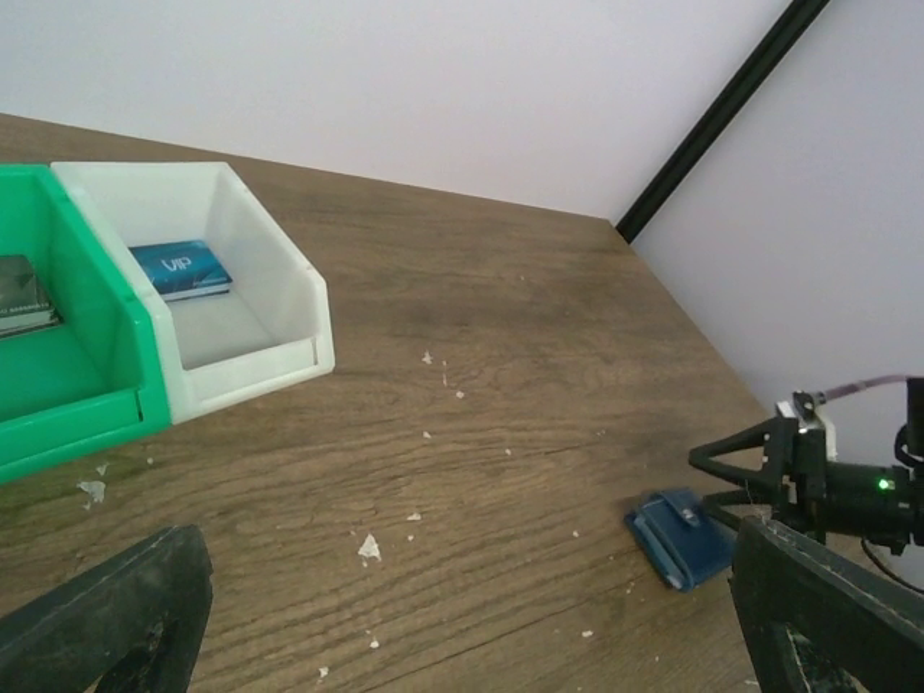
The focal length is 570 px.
Seen from the wrist camera, is moving the thin credit card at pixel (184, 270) toward the card holder at pixel (687, 547) a move to the right or to the left? Answer: right
Say whether the thin credit card appears up or down from the card holder at pixel (687, 547) in the image. Answer: up
